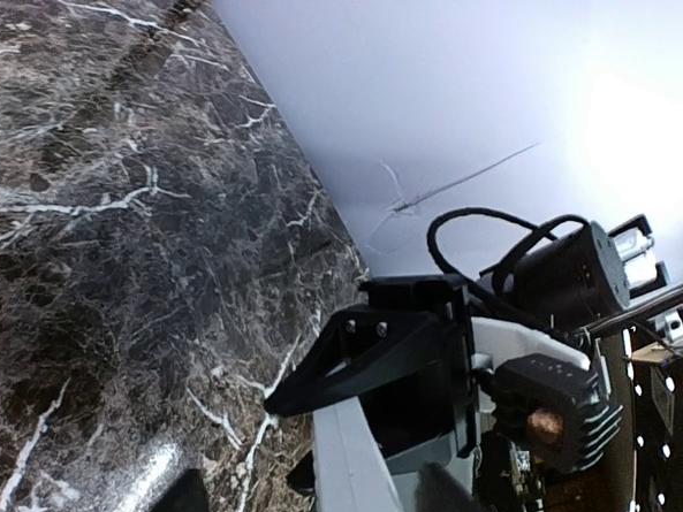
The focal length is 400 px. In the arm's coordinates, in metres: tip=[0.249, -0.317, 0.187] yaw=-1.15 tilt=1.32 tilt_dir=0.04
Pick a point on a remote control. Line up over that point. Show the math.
Remote control: at (355, 484)
Spot straight below the gripper: (55, 491)
Offset right in the picture ≈ 0.010 m
Offset up in the picture ≈ 0.001 m
Picture right, in the arm's axes = (cos(yaw), sin(yaw)) = (cos(-1.15), sin(-1.15)) = (0.408, -0.913)
Picture up, in the arm's axes = (-sin(yaw), cos(yaw)) = (0.913, 0.408)
Move = offset right × picture right + offset up × picture up = 0.010 × (0.408, -0.913) + 0.001 × (0.913, 0.408) = (0.005, -0.009) m
Target = tip + move = (0.249, -0.317) + (0.005, -0.009) = (0.254, -0.326) m
Distance to move = √(0.005² + (-0.009)²) = 0.010 m
Lined up before the move (within 0.02 m)? 0.010 < 0.02, so yes
